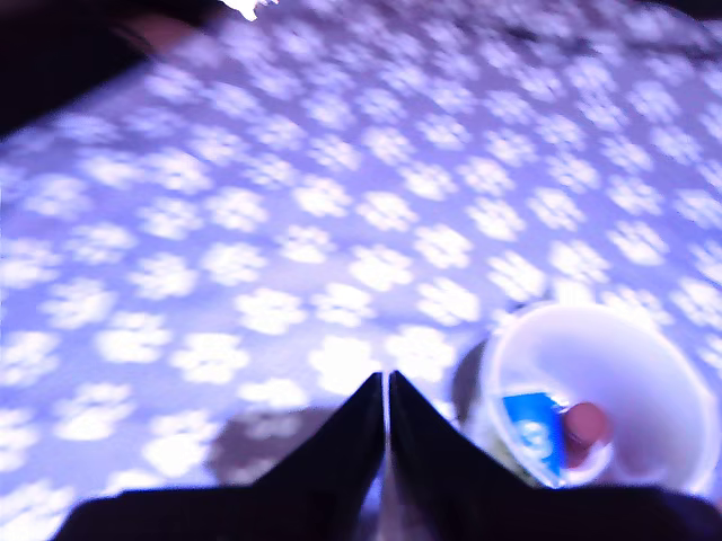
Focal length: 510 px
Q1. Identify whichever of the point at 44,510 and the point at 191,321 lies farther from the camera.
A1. The point at 191,321

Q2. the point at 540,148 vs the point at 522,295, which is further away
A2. The point at 540,148

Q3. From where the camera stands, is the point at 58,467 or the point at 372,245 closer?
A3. The point at 58,467

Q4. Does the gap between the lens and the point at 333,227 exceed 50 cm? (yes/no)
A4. No

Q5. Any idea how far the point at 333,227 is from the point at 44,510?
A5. 21.2 cm

